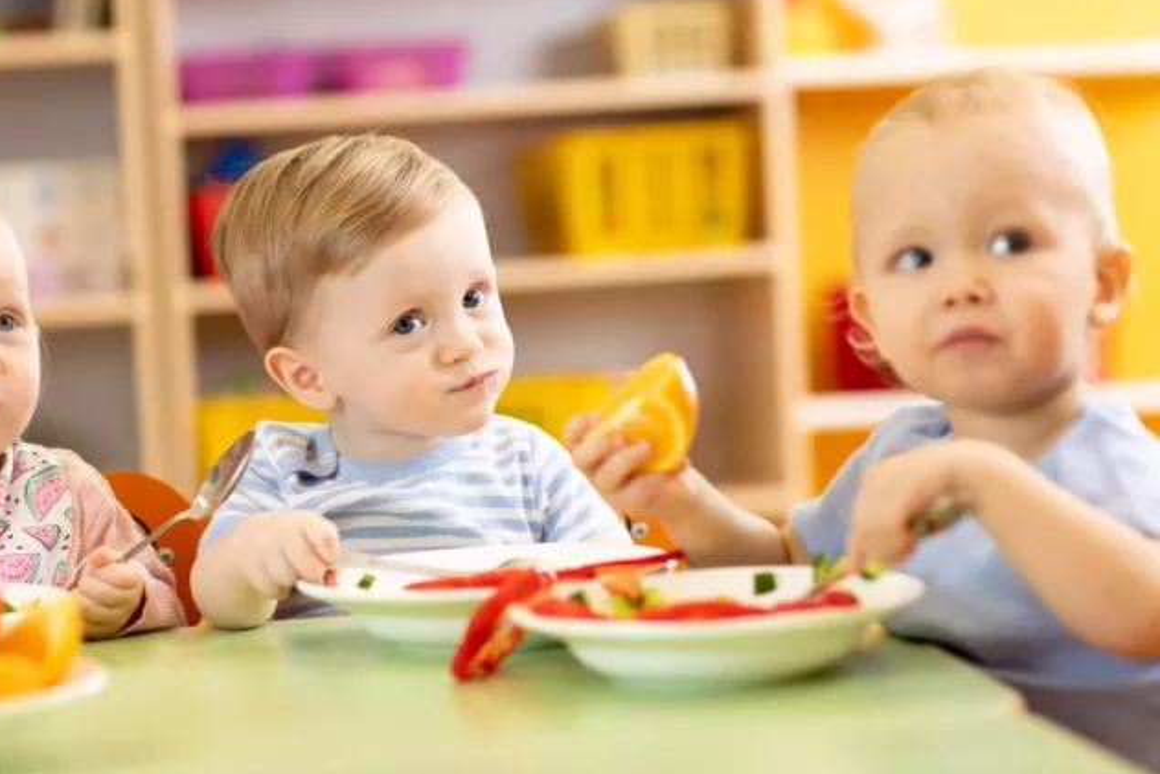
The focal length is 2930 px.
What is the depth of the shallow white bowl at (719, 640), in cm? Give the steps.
Opposite edges: (506, 614), (916, 600)
Real size ≈ 16.2 cm
Size in pixels = √((916 − 506)² + (614 − 600)²) = 410 px
Distance from the camera = focal length × real size ÷ size in pixels = 2930 × 16.2 ÷ 410 = 115.8 cm
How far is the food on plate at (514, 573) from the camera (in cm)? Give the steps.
Opposite edges: (404, 588), (681, 558)
Real size ≈ 12.6 cm
Size in pixels = √((681 − 404)² + (588 − 558)²) = 279 px
Distance from the camera = focal length × real size ÷ size in pixels = 2930 × 12.6 ÷ 279 = 132.3 cm
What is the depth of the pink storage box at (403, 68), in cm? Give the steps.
Opposite edges: (323, 68), (465, 63)
Real size ≈ 17.5 cm
Size in pixels = √((465 − 323)² + (68 − 63)²) = 142 px
Distance from the camera = focal length × real size ÷ size in pixels = 2930 × 17.5 ÷ 142 = 361.1 cm
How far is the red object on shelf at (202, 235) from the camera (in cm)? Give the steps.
Opposite edges: (212, 180), (197, 277)
Real size ≈ 10.9 cm
Size in pixels = √((212 − 197)² + (277 − 180)²) = 98 px
Distance from the camera = focal length × real size ÷ size in pixels = 2930 × 10.9 ÷ 98 = 325.9 cm
